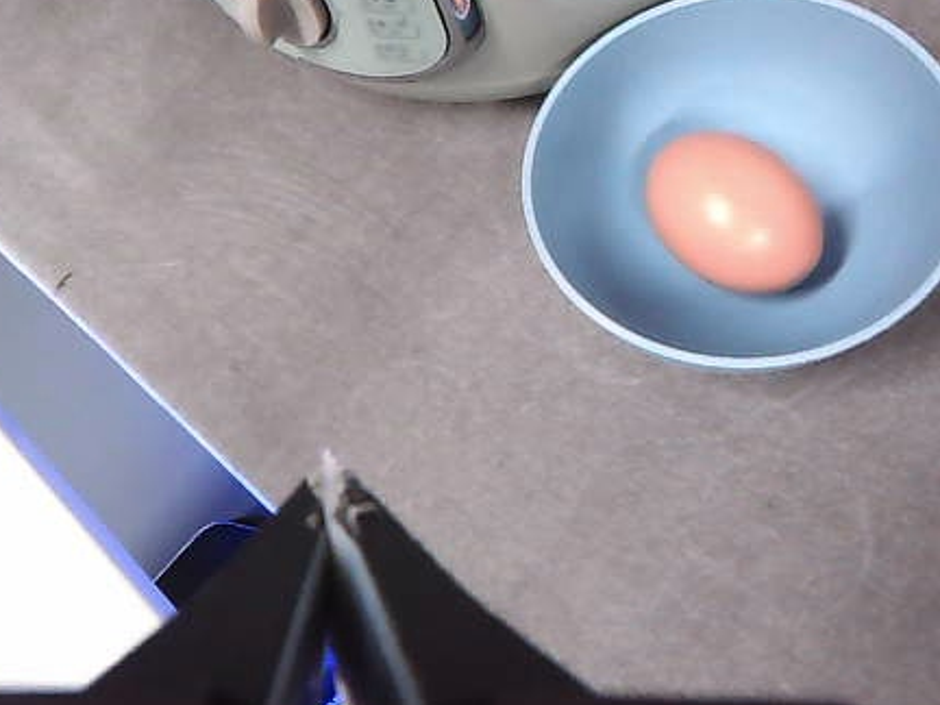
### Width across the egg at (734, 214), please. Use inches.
around 2.2 in

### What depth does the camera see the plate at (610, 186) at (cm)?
around 33.3 cm

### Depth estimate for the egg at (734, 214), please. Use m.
around 0.298 m

